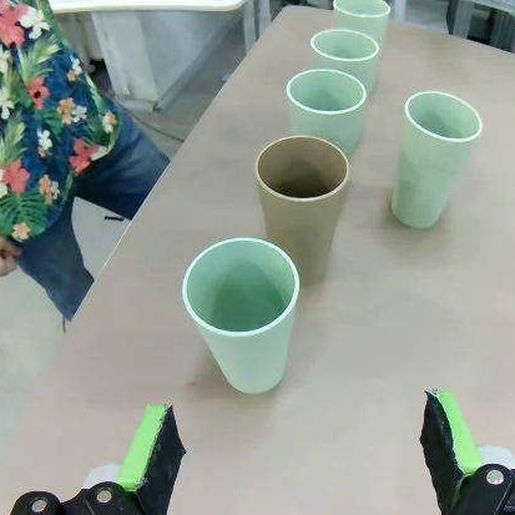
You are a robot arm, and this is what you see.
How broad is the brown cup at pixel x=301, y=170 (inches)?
2.8 in
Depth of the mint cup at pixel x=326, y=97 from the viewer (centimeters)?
52.5 cm
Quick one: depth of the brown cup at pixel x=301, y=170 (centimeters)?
46.3 cm
